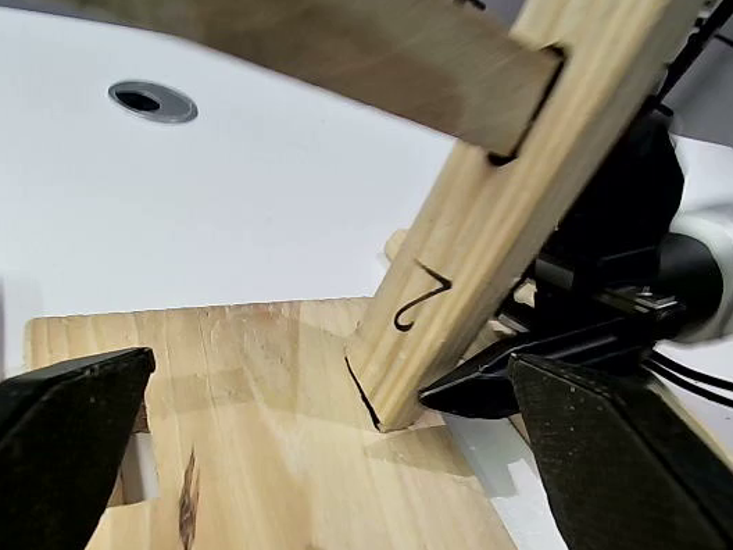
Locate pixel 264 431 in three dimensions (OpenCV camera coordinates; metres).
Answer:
(-0.036, 0.054, 0.140)

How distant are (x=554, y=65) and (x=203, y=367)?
141 mm

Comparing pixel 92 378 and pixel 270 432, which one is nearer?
pixel 92 378

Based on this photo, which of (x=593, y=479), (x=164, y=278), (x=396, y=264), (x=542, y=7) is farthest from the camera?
(x=164, y=278)

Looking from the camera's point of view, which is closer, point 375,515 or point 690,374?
point 375,515

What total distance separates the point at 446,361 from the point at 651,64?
99mm

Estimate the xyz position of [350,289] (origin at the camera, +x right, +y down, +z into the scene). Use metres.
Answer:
(-0.010, 0.009, 0.249)

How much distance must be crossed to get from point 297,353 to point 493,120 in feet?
0.35

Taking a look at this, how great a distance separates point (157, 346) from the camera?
0.489 feet

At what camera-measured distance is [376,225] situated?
0.31 metres

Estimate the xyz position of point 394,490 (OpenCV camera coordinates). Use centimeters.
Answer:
(1.0, 7.6, 14.1)

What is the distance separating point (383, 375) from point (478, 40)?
10.9 cm

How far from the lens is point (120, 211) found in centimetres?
22.8

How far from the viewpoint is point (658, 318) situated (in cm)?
16.8

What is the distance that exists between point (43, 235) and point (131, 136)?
10.9 cm

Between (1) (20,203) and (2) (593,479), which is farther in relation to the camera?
(1) (20,203)

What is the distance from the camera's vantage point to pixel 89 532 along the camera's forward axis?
0.07 m

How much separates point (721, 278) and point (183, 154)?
310mm

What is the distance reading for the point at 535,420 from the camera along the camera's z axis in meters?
0.09

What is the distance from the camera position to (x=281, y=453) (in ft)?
0.45

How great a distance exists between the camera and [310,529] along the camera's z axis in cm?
12.2

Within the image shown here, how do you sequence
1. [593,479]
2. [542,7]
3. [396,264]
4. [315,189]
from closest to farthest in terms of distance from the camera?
1. [593,479]
2. [542,7]
3. [396,264]
4. [315,189]

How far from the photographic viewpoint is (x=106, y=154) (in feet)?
0.85
